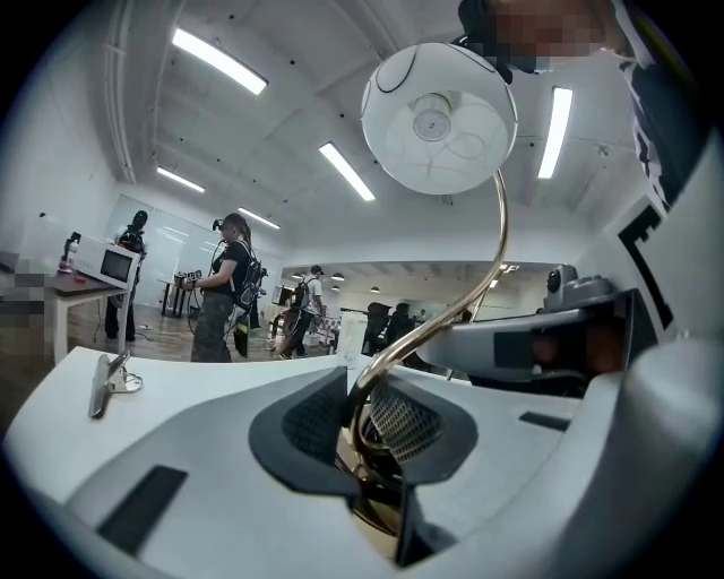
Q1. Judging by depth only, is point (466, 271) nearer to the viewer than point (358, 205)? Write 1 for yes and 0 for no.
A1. 0

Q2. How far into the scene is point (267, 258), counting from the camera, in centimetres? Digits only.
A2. 505

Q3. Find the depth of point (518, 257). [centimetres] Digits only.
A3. 228

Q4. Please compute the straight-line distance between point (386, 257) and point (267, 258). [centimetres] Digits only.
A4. 384

